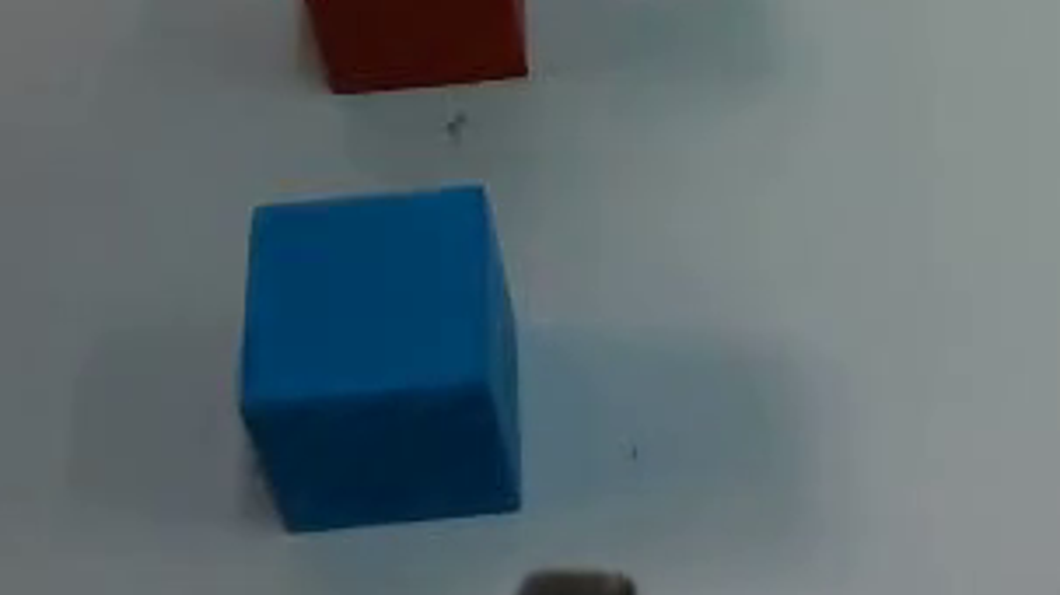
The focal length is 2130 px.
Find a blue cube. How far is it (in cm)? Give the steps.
Pixel: (383, 337)
Edges: (362, 197), (392, 521)
Span in pixels = sqrt((392 - 362)^2 + (521 - 197)^2) = 325 px
Real span ≈ 6.7 cm
Distance from the camera = focal length * real span / span in pixels = 2130 * 6.7 / 325 = 43.9 cm
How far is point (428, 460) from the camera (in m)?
0.428
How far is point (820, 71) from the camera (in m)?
0.526
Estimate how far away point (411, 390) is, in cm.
41.0
